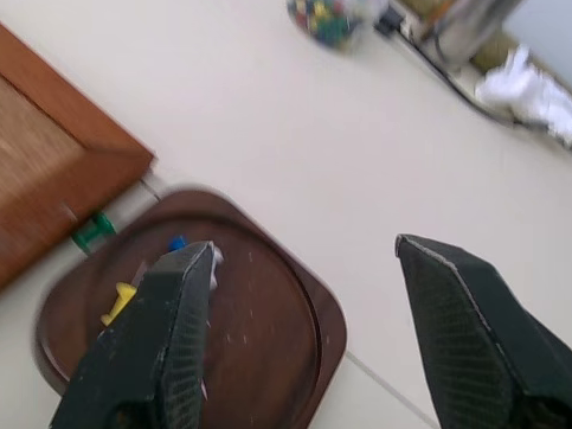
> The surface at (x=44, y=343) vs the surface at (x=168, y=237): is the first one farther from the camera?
no
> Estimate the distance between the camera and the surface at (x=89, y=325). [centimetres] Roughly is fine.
13
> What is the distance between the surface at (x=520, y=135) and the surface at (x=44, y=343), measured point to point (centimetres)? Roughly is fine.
49
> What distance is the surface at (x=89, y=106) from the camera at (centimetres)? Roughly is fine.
18
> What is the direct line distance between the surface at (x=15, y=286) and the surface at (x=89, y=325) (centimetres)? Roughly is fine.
3
